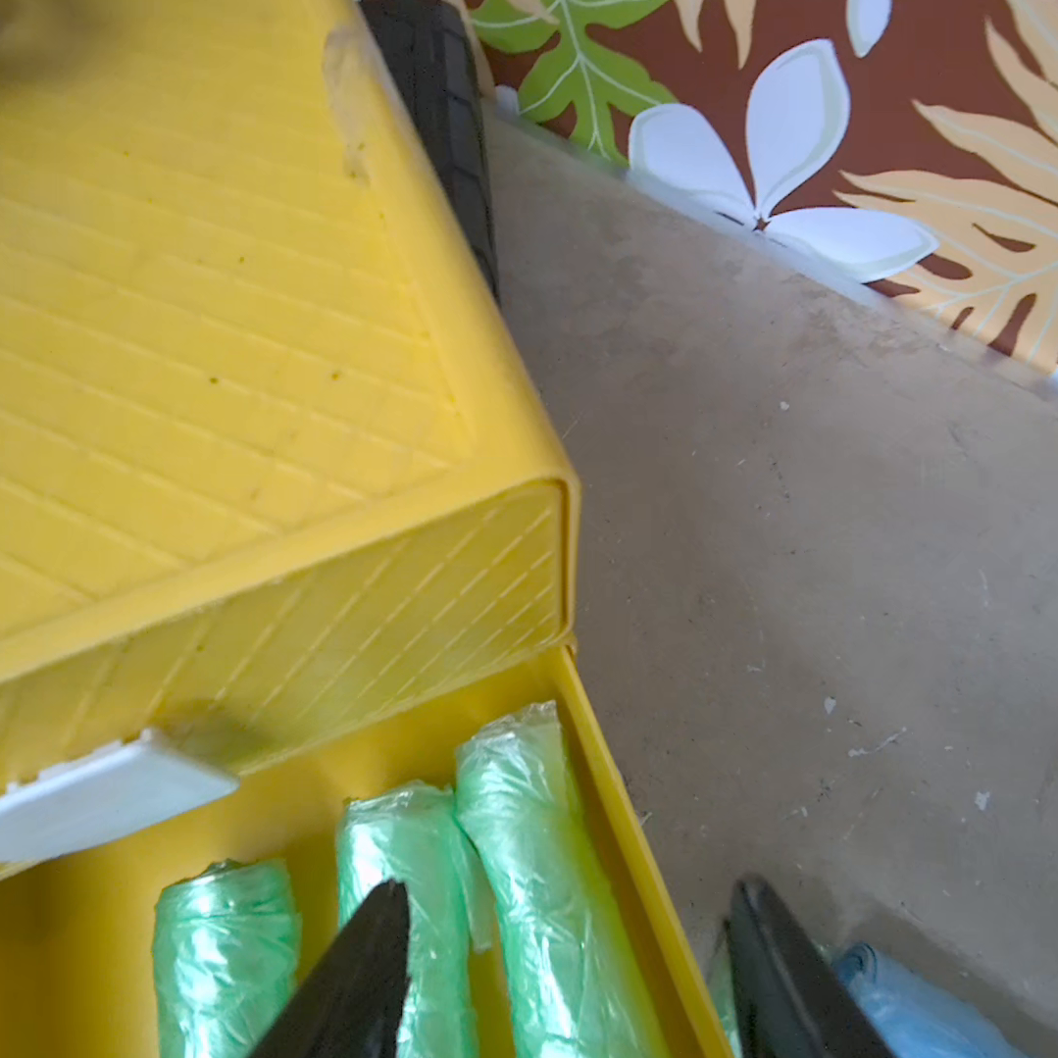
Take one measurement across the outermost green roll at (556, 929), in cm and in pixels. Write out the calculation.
Actual span ≈ 3.3 cm
Endpoints: (500, 944), (620, 913)
Apparent span = √((620 - 500)² + (944 - 913)²) = 124 px
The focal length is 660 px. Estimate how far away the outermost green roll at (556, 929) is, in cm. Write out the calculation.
Distance = focal length · actual span / apparent span = 660 · 3.3 / 124 = 17.6 cm
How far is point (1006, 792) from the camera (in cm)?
29.3
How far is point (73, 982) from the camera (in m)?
0.198
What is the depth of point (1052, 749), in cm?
30.1
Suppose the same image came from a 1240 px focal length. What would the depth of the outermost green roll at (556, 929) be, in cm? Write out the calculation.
Distance = focal length · actual span / apparent span = 1240 · 3.3 / 124 = 33.0 cm
